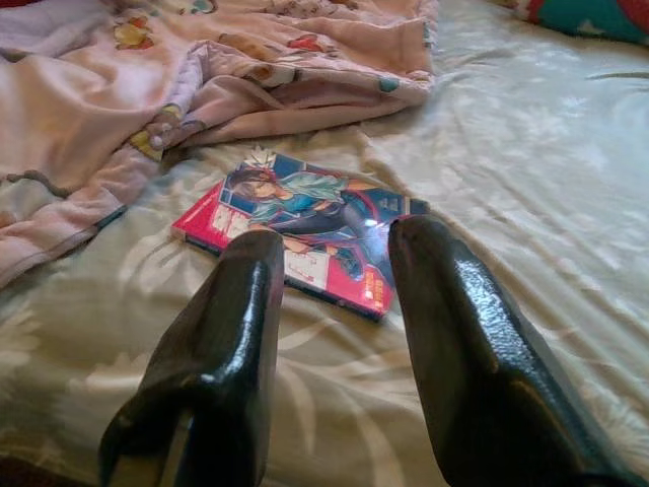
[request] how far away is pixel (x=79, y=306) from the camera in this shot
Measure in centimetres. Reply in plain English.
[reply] Its depth is about 31.5 cm.
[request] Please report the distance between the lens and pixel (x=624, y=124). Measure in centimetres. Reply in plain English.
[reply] Roughly 60.0 cm.
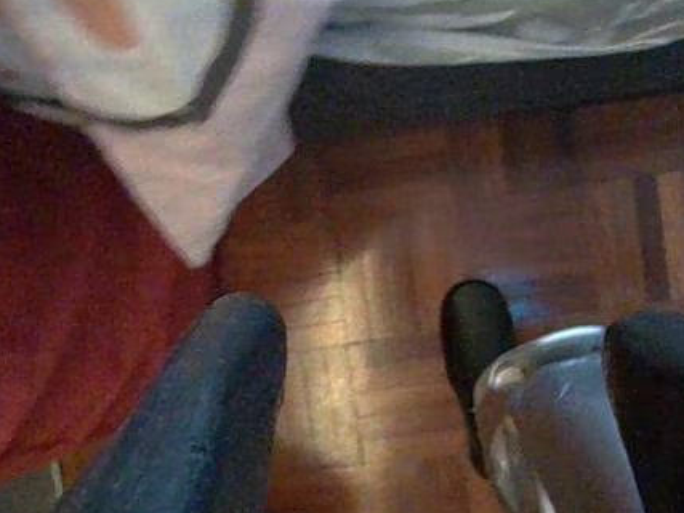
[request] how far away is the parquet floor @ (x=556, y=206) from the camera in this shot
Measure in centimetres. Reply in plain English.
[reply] Its depth is about 62.5 cm.
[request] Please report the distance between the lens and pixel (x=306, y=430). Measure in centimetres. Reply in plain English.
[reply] Roughly 66.4 cm.
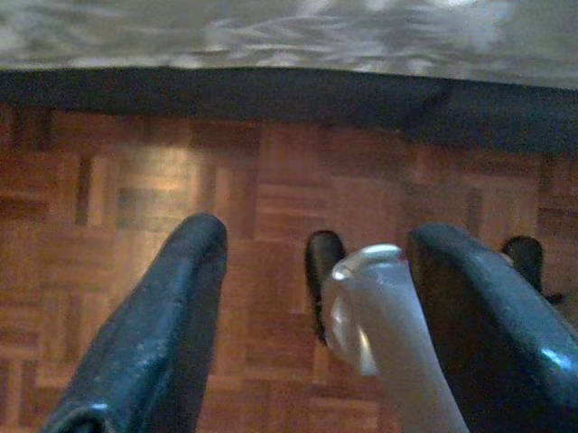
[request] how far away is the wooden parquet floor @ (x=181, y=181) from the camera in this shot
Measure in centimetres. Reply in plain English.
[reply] Its depth is about 66.2 cm.
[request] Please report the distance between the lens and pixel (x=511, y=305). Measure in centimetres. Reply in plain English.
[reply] Roughly 6.3 cm.
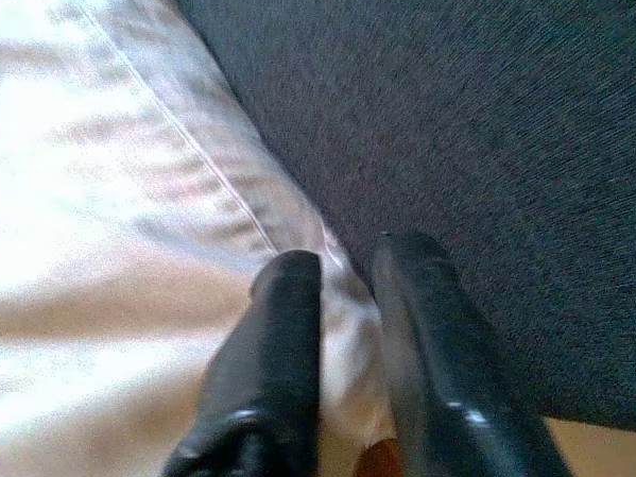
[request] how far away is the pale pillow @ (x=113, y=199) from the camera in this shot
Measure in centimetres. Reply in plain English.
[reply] Its depth is about 14.3 cm.
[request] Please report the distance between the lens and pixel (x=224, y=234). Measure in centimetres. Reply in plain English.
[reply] Roughly 14.9 cm.
